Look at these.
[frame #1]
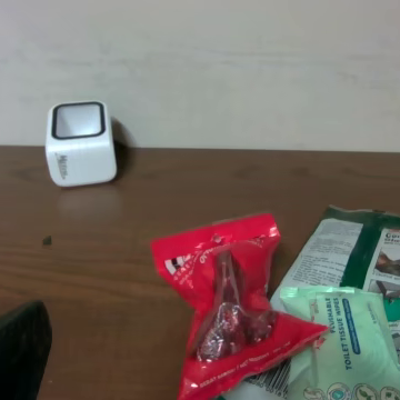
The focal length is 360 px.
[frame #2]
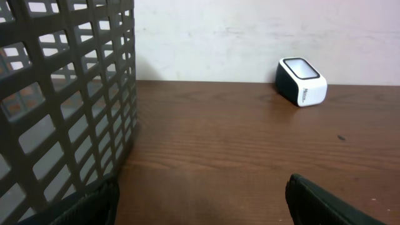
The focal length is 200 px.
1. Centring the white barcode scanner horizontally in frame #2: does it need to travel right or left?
Left.
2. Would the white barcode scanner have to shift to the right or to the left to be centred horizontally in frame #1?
Right.
